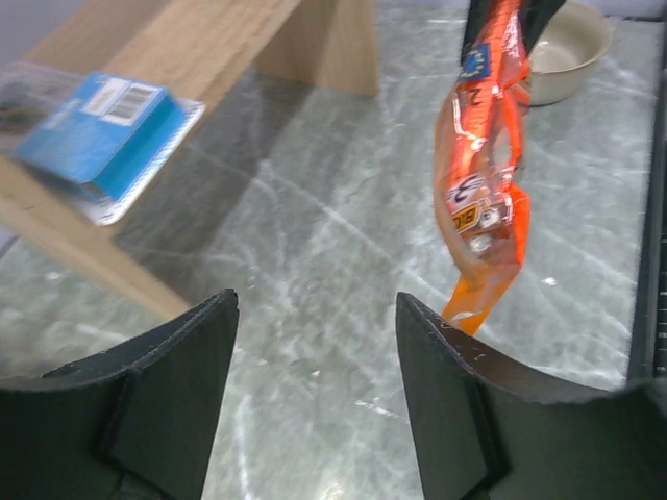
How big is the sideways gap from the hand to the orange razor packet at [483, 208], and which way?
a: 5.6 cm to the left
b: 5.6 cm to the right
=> b
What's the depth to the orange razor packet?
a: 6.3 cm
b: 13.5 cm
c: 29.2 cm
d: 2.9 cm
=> b
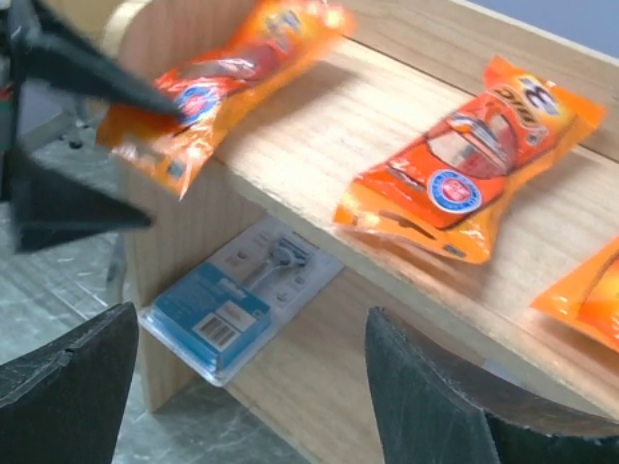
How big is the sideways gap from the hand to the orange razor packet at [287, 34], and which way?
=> 1.7 cm to the right
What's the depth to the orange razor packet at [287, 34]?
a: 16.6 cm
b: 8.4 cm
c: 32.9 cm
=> c
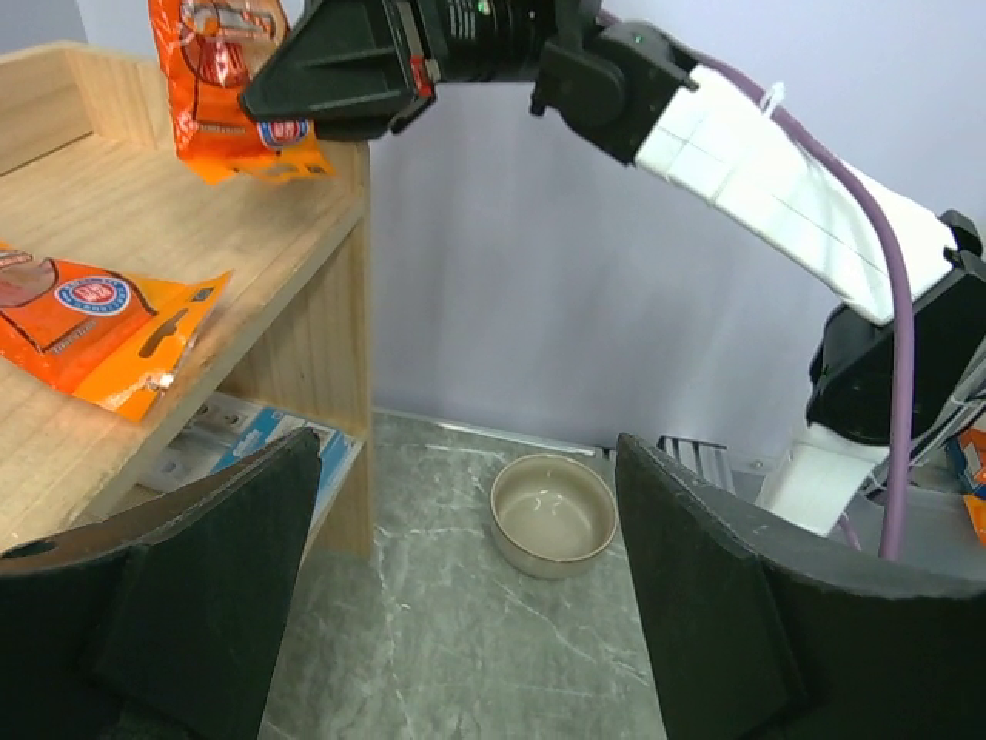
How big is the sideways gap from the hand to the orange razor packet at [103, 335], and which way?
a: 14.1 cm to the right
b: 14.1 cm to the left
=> b
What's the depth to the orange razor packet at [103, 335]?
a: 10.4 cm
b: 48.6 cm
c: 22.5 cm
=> c
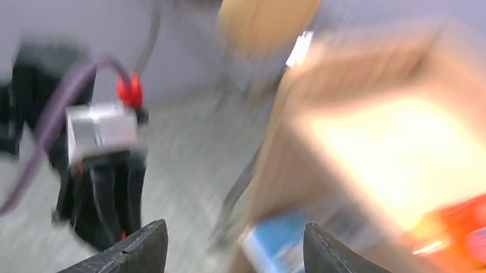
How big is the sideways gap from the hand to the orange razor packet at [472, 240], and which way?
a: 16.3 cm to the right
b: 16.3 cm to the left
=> a
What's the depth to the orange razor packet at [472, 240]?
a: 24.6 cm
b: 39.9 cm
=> a
